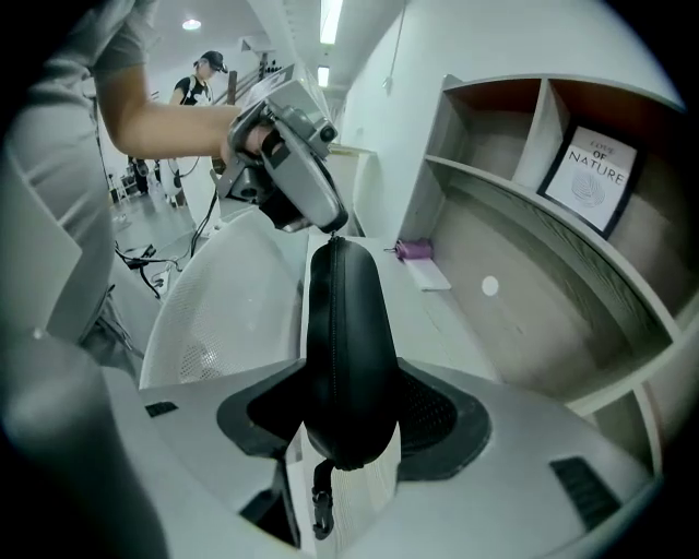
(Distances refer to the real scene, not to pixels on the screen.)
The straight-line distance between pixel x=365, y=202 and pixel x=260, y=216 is 48 inches.
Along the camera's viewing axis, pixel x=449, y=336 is 14 inches out.
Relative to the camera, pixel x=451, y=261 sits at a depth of 19 inches.
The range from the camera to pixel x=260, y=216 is 15 inches.
